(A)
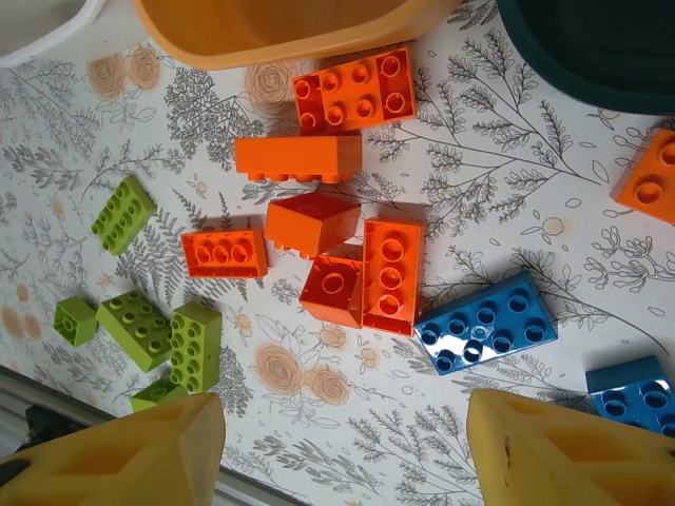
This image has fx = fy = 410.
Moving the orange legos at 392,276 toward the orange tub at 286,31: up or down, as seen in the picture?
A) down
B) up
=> B) up
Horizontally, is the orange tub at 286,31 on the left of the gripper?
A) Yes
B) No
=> A) Yes
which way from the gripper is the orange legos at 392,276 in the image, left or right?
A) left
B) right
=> B) right
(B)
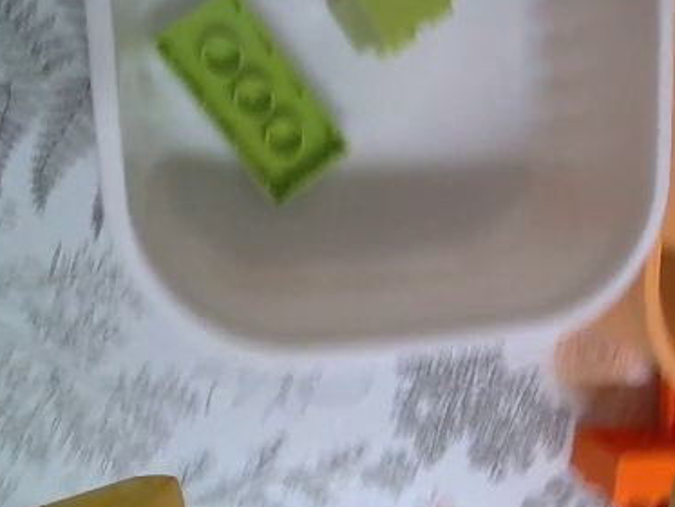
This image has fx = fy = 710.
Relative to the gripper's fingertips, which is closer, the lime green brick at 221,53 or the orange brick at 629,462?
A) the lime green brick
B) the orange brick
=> A) the lime green brick
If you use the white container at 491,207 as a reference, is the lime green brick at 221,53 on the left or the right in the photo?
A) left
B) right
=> A) left
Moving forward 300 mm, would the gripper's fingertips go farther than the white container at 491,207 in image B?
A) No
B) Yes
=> B) Yes
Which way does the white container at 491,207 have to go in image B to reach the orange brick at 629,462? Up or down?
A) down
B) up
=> A) down
